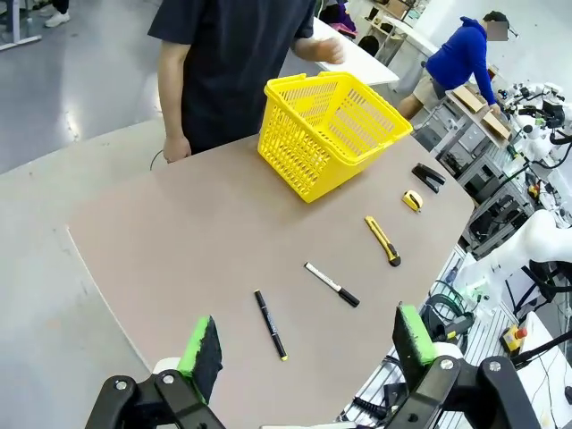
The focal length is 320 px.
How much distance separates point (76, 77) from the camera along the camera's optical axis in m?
1.943

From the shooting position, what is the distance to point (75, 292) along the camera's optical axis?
1.187 metres

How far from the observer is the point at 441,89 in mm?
2338

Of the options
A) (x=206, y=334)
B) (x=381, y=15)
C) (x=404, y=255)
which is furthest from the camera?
(x=381, y=15)

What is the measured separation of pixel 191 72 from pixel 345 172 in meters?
0.486

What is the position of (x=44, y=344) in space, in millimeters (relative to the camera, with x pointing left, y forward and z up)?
(994, 997, -522)

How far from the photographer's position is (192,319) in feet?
1.631

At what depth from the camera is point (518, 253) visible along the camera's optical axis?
0.848m

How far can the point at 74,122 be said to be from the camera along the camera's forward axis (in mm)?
1713

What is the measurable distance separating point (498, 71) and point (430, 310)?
4.124 m

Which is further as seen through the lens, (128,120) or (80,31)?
(80,31)

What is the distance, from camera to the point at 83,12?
2470 millimetres

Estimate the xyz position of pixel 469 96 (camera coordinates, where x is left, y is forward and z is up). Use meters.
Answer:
(-1.430, 2.098, 0.944)

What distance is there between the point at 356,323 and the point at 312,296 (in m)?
0.107

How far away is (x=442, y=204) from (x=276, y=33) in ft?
2.443

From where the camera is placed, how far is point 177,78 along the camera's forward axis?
764 millimetres

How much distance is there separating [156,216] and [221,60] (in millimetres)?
438

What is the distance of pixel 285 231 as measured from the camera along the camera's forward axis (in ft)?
2.216

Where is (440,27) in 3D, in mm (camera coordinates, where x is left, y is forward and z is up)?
(-2109, 3500, 2591)

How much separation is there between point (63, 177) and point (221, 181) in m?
1.327

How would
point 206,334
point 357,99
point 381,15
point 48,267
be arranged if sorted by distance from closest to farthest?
point 206,334 < point 357,99 < point 48,267 < point 381,15

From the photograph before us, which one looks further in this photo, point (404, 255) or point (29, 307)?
point (29, 307)
